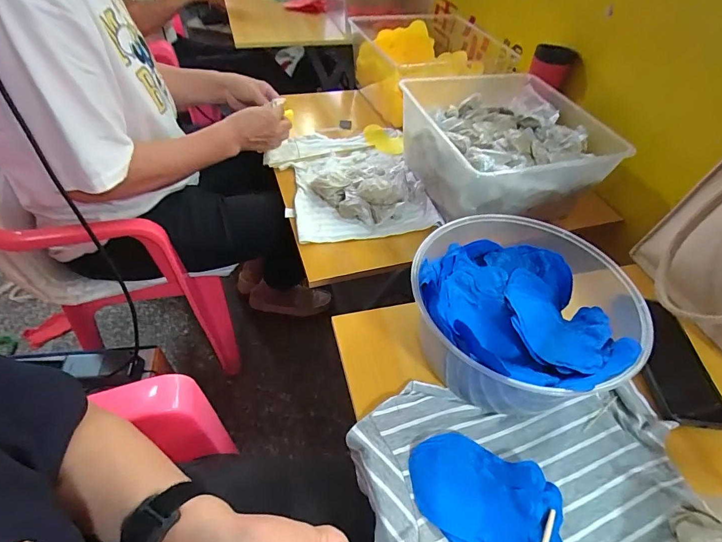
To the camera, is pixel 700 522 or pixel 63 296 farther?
pixel 63 296

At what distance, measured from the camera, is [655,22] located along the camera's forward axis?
2.224 ft

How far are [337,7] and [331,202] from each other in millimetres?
1007

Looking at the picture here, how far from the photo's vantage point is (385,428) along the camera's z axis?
37.2cm

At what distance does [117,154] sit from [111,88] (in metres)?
0.089

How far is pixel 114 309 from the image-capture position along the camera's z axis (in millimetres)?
1120

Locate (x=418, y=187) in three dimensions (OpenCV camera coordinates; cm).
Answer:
(10.5, -15.2, 71.2)

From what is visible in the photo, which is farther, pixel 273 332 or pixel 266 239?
pixel 273 332

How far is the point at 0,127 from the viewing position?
0.522 meters

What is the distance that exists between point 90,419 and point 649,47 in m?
1.004

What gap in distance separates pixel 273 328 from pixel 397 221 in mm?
571

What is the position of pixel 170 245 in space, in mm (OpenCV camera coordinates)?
(-339, -44, 688)

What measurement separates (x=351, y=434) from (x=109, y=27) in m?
0.635

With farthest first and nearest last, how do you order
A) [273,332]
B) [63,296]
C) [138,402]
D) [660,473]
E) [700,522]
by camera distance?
[273,332] → [63,296] → [138,402] → [660,473] → [700,522]

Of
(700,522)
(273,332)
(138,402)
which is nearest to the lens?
(700,522)

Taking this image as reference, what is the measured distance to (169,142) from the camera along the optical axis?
25.77 inches

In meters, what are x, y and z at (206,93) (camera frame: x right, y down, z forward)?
(-0.320, -0.367, 0.812)

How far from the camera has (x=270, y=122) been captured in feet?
2.277

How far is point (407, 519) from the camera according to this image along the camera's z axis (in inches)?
12.77

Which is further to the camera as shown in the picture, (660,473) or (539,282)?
(539,282)

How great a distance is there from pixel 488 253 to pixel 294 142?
19.86 inches

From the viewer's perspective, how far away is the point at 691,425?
0.398m

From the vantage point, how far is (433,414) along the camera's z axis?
0.384 metres
